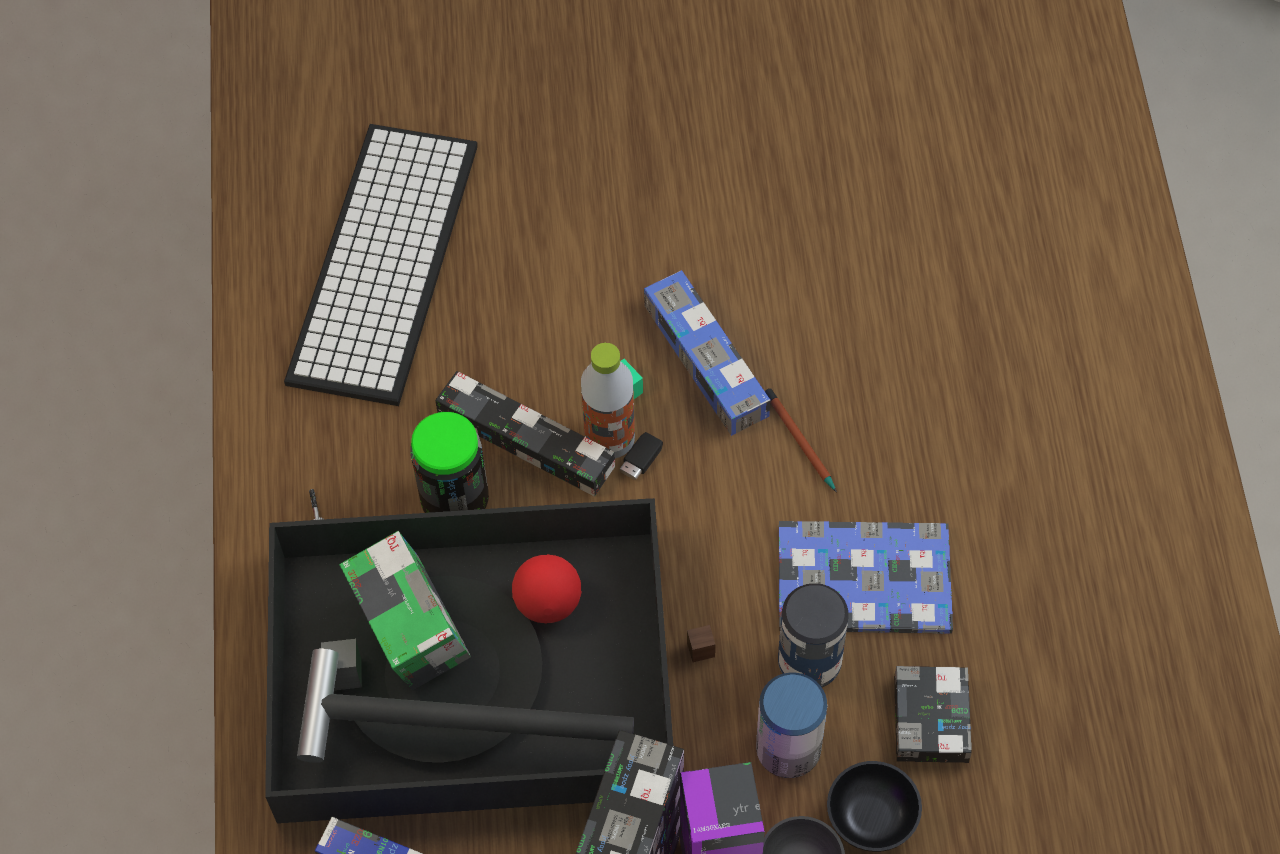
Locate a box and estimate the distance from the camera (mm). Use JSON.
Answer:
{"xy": [720, 811], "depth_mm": 2159}

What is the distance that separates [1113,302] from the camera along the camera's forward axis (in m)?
2.65

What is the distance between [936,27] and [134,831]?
1539 mm

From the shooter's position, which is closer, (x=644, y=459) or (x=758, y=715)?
(x=758, y=715)

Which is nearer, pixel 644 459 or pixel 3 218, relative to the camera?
pixel 644 459

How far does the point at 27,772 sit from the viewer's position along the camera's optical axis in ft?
10.85

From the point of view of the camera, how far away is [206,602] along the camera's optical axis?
3.43 meters

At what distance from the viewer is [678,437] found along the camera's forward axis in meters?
2.57

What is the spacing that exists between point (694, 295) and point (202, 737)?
114.1cm

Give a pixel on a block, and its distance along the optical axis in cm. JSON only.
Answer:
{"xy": [346, 663], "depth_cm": 238.4}

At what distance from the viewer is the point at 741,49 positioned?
2.83 m

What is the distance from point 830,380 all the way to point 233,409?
2.160ft

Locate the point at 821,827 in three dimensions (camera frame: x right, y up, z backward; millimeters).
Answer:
(179, -395, -2328)

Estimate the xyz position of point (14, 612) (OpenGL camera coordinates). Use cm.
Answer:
(-90.8, -26.9, -342.7)

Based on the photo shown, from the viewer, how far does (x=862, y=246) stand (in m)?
2.69

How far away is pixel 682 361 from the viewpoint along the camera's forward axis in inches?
102.97

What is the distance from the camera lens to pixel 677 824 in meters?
2.30

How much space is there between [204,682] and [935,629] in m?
1.32

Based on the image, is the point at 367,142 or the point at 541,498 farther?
the point at 367,142
